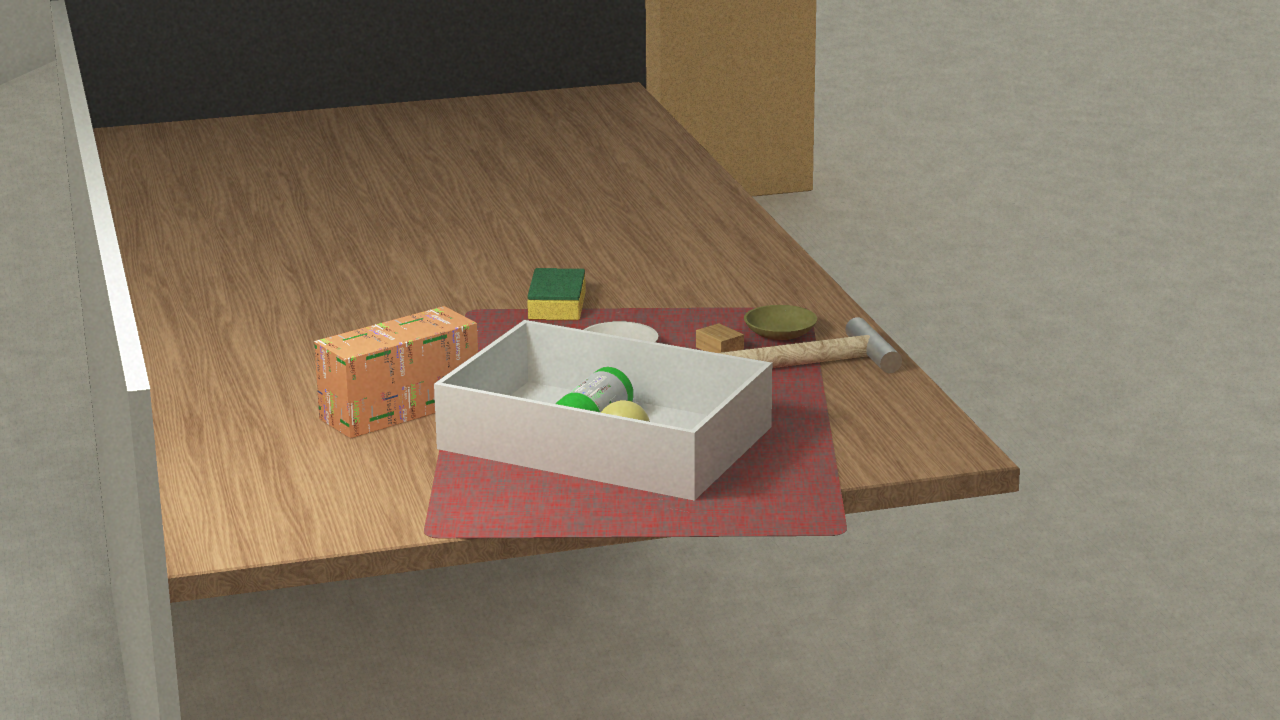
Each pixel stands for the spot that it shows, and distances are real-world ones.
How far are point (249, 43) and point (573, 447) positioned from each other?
55.36 inches

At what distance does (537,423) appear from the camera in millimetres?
2517

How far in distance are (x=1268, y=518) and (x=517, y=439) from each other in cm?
200.8

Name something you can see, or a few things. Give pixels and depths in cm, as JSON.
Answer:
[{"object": "block", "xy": [719, 339], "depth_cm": 280.8}, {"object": "sponge", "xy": [556, 294], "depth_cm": 291.6}]

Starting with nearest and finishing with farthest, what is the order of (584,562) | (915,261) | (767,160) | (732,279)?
(732,279), (584,562), (915,261), (767,160)

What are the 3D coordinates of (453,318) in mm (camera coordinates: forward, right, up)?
(2683, -205, 46)

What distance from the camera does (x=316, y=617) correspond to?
3848 millimetres

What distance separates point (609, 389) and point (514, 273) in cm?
50.8

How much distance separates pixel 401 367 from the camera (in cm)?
262.6

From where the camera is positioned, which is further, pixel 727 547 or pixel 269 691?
pixel 727 547

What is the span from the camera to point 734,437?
253.8 centimetres

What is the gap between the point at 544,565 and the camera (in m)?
4.005

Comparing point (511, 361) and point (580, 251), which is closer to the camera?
point (511, 361)

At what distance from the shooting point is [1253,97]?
644.3cm

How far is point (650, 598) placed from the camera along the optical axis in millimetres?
3896

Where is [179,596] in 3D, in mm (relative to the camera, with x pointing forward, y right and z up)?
(2335, -441, -226)

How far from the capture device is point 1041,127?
6.214m

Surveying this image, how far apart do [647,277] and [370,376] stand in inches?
21.92
